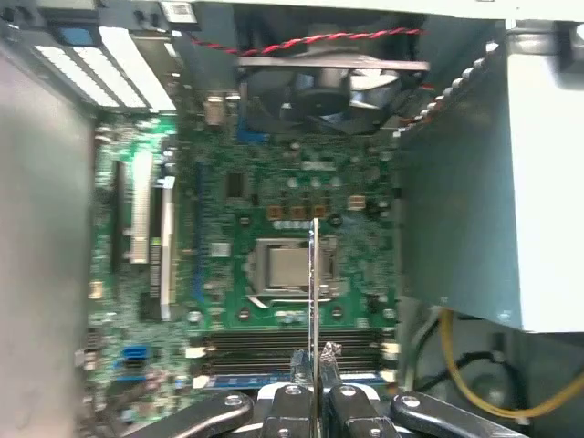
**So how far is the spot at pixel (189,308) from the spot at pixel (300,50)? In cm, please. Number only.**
21.1

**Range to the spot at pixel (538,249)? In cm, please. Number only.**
16.3

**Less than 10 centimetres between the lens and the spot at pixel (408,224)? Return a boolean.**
False

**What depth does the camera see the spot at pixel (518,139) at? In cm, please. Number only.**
16.7

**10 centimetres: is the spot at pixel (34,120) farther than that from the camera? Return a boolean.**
True

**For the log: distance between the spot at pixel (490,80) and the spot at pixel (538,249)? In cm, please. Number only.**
8.9

